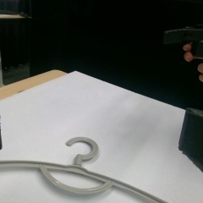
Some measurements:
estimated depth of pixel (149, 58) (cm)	113
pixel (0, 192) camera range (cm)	25
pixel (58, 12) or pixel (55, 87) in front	pixel (55, 87)
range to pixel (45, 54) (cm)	159
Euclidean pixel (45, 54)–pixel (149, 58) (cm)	92
